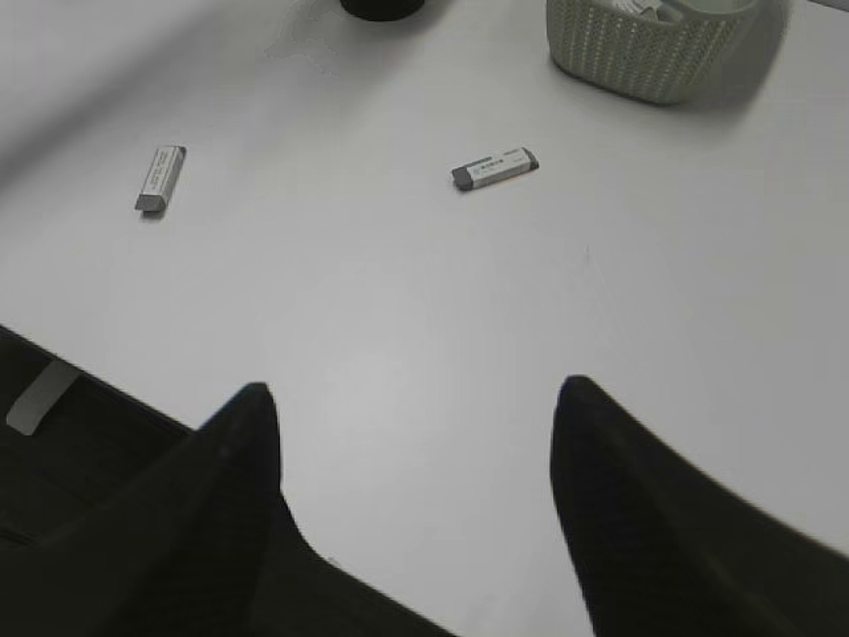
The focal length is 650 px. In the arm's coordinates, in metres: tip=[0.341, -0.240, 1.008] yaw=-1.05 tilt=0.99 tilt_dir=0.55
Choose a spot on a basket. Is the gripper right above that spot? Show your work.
Basket: pixel (650, 45)
Where the gripper would land: (432, 600)
Gap right in the image: about 0.156 m
Gap up in the image: about 0.339 m
Image right, in the arm's axes = (cos(yaw), sin(yaw)) = (cos(-1.05), sin(-1.05)) = (0.498, -0.867)
Image up, in the arm's axes = (-sin(yaw), cos(yaw)) = (0.867, 0.498)
Move = gap right * image right + gap up * image up = 0.156 * (0.498, -0.867) + 0.339 * (0.867, 0.498) = (0.372, 0.034) m
New position = tip + move = (0.341, -0.240) + (0.372, 0.034) = (0.713, -0.206) m
Length of the move = sqrt(0.372^2 + 0.034^2) = 0.374 m
Lined up (within 0.02 m)? 0.374 >= 0.02, so no
